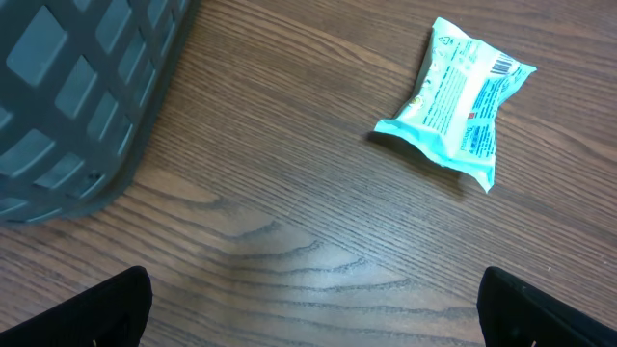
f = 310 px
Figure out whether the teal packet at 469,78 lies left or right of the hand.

Right, I think.

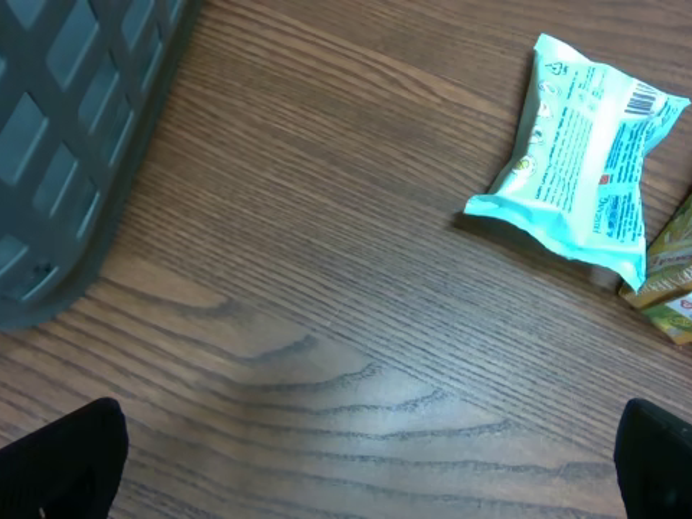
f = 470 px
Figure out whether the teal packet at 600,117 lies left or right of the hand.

Right, I think.

